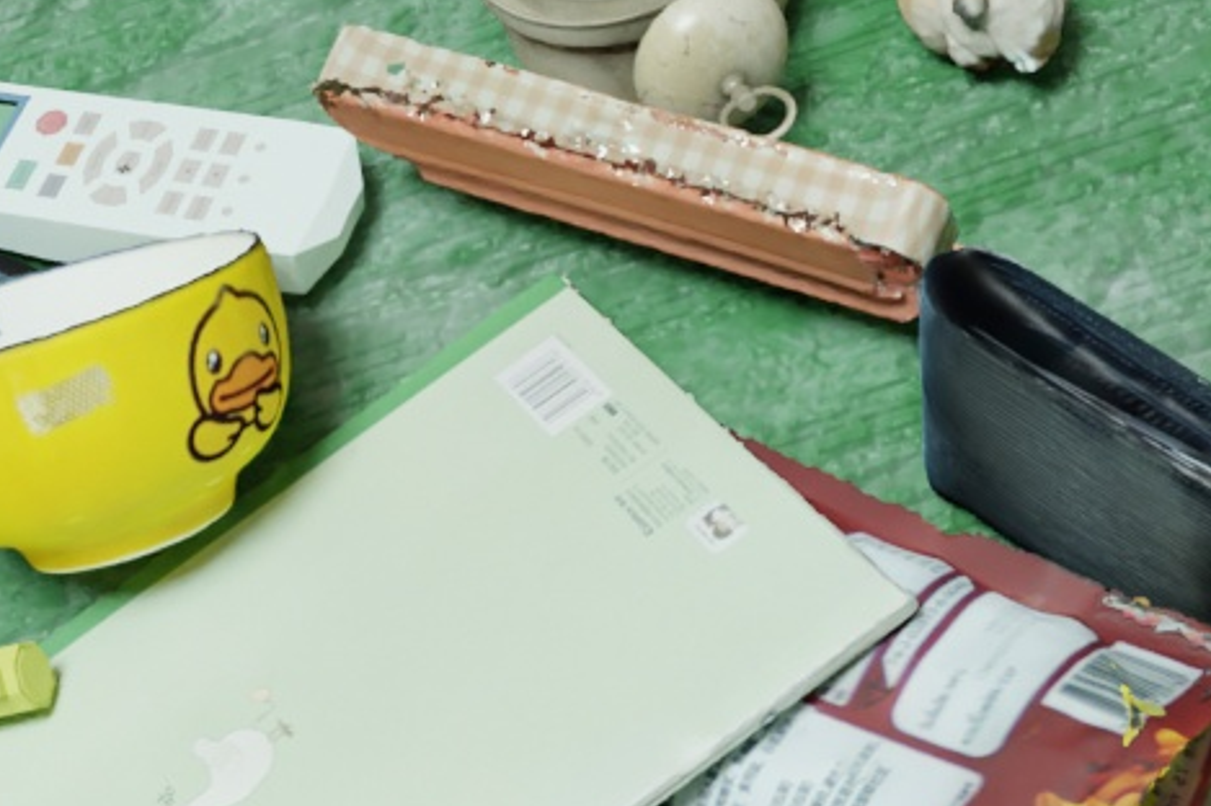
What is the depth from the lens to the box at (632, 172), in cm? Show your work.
Edge pixels: (318, 77), (933, 258)
Actual size parallel to the image plane ≈ 17.4 cm
Size in the image = sqrt((933 - 318)^2 + (258 - 77)^2) = 641 px
Focal length ≈ 2370 px
Distance = focal length * actual size / size in the image = 2370 * 17.4 / 641 = 64.3 cm
